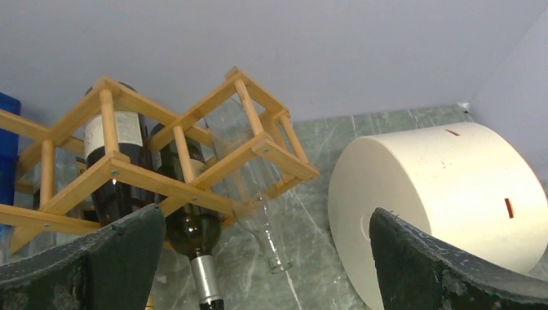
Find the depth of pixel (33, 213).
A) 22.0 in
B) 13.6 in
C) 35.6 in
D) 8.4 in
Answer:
B)
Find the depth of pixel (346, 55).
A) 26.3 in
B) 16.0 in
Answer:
A)
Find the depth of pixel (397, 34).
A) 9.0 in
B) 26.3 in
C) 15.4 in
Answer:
B)
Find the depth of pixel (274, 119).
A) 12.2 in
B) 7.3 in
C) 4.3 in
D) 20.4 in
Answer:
D)
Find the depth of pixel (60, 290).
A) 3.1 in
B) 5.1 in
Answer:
A)
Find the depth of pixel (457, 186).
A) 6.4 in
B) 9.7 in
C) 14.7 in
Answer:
C)
